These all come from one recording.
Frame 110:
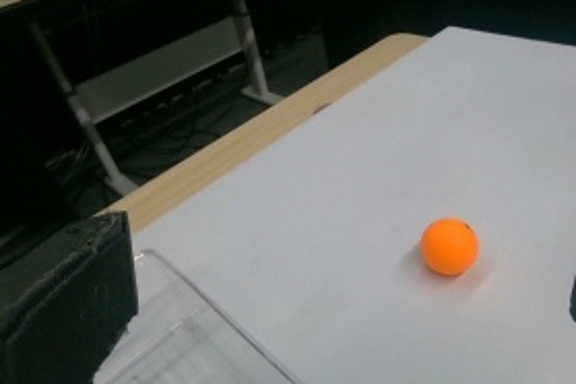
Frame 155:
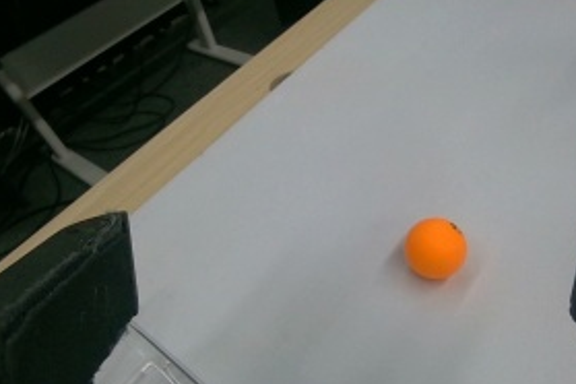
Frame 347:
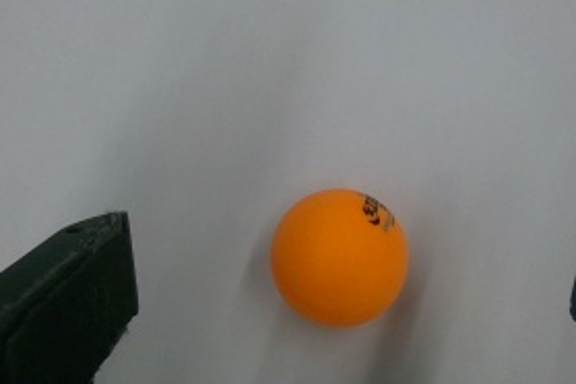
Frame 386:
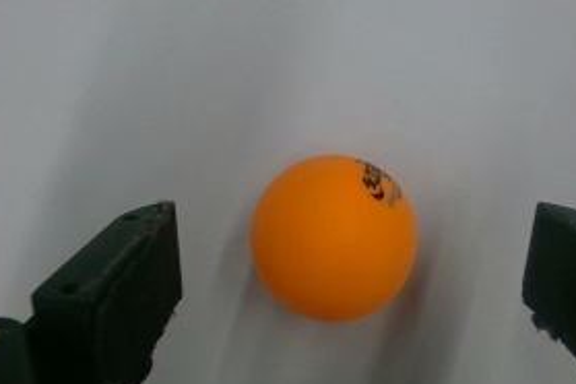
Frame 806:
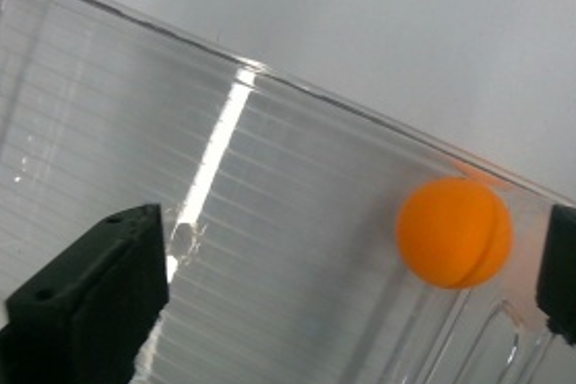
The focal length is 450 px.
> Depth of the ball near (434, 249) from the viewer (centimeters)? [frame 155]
28.5 centimeters
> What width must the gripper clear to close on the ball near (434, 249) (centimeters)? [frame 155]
4.1 centimeters
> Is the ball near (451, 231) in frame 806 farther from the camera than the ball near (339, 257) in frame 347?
Yes
